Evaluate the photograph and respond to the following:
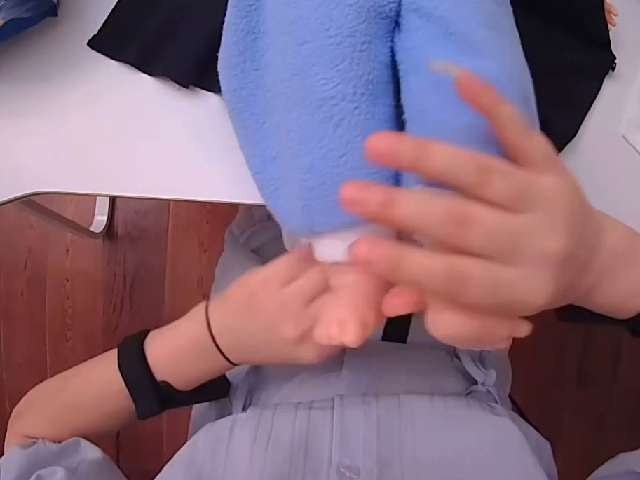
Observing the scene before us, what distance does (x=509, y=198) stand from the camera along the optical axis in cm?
15.8

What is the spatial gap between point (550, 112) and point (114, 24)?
0.373 meters

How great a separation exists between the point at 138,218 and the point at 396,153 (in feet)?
3.362

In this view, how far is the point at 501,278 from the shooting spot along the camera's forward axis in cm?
16.2

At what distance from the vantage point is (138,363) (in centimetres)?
28.9

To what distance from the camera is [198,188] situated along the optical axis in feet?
1.049

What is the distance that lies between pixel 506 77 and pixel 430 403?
0.687 ft

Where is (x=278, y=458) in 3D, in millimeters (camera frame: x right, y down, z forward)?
(-24, 135, 238)

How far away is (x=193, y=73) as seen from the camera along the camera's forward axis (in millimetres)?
308

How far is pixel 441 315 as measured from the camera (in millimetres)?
188

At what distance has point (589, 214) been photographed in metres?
0.182

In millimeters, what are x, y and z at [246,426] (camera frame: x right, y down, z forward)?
(-47, 125, 263)

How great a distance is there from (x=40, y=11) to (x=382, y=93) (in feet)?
1.019

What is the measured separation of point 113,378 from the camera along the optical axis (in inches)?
11.22

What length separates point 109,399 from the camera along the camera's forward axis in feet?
0.912

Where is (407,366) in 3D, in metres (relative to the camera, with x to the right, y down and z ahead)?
(0.074, 0.107, 0.347)
